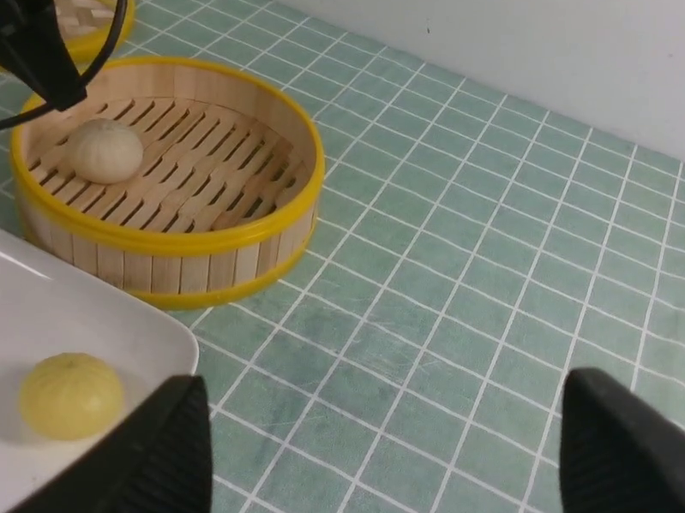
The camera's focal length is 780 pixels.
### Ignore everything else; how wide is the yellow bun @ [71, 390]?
5.6 centimetres

